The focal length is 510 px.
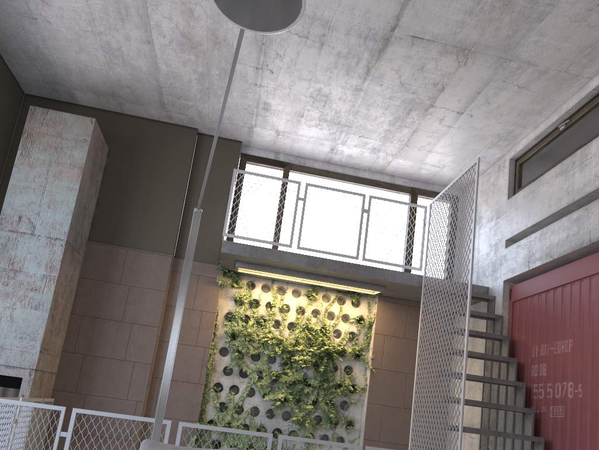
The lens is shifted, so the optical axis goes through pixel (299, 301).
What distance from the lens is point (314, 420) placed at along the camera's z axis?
23.9 feet

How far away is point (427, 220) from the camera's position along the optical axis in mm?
6931

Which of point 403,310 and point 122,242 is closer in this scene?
point 122,242

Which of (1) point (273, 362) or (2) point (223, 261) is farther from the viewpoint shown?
(1) point (273, 362)

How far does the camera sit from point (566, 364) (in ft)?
17.6

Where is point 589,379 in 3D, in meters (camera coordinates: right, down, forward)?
(2.82, 0.75, 5.00)

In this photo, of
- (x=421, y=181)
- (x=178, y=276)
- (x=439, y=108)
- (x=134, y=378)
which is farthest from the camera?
(x=421, y=181)

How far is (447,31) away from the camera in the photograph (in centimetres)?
514

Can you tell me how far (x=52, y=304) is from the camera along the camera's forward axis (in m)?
6.07

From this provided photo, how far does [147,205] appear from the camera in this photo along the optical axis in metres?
7.26

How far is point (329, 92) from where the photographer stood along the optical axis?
6.35m

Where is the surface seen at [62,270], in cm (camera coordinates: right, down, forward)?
(-288, -38, 622)

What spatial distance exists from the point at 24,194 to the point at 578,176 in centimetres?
635

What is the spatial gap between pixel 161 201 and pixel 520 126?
16.1 ft

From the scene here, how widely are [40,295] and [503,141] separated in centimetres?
621

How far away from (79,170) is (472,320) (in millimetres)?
5627

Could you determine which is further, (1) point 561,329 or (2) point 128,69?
(2) point 128,69

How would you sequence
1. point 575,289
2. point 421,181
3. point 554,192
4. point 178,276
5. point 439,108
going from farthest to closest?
1. point 421,181
2. point 178,276
3. point 439,108
4. point 554,192
5. point 575,289

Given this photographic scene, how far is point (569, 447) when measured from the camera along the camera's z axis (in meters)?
5.12

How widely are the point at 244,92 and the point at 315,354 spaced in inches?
144

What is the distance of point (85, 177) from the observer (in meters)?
6.50

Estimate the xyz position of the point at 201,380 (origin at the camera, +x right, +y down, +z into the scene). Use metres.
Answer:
(-1.34, 1.07, 7.02)

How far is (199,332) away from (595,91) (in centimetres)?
555
